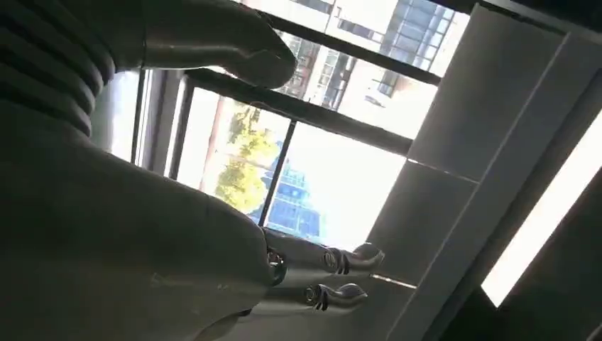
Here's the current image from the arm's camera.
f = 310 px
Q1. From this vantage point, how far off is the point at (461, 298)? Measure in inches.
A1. 114.8 inches or so.

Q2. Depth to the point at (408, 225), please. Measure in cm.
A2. That's 291.9 centimeters.

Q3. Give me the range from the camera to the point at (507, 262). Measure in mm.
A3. Looks like 1880 millimeters.

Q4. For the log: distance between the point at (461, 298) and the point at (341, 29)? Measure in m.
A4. Best guess: 2.702 meters.

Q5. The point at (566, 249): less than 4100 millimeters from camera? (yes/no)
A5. Yes

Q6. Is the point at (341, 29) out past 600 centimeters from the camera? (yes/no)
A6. No

